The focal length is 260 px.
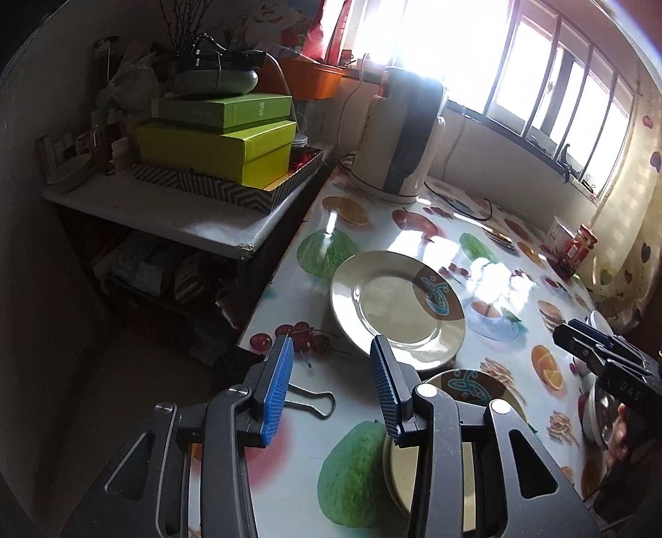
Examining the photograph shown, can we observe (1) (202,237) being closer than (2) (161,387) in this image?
Yes

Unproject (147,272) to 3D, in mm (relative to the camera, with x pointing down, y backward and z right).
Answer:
(-11, -482, -423)

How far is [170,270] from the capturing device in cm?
50.8

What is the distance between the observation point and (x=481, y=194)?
0.624m

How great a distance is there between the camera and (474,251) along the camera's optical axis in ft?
1.257

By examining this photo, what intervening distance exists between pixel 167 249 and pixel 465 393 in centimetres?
64.0

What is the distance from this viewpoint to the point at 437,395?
0.068 m

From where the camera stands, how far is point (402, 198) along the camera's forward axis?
1.417ft

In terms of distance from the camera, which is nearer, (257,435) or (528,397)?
(257,435)

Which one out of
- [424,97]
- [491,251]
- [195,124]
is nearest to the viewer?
[424,97]

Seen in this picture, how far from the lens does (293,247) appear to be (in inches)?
11.72

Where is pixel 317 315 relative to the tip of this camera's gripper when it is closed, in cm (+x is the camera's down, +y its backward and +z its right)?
(0.1, -10.9, -1.1)

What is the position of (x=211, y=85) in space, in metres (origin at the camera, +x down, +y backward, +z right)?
(-0.272, -0.254, -0.167)

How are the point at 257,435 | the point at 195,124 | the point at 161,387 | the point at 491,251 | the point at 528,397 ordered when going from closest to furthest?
1. the point at 257,435
2. the point at 528,397
3. the point at 195,124
4. the point at 491,251
5. the point at 161,387

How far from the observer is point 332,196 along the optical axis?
15.82 inches

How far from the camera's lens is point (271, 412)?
0.074m

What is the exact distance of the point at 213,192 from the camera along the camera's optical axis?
339 millimetres

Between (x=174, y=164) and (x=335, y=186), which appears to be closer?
(x=174, y=164)

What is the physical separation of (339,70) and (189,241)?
1.539 ft

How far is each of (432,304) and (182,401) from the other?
77.2 cm

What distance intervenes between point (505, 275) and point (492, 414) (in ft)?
1.304

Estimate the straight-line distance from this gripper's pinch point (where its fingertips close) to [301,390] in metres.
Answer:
0.081

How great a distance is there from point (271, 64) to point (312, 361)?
46.4 cm

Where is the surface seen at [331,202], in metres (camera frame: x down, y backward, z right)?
(-0.117, -0.386, 0.003)

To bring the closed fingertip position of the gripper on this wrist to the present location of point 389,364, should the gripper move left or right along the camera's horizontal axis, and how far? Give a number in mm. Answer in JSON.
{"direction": "right", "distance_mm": 23}

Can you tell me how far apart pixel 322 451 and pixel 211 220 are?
29.9 cm

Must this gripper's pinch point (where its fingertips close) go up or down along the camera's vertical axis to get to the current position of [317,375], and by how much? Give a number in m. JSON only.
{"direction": "down", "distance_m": 0.046}
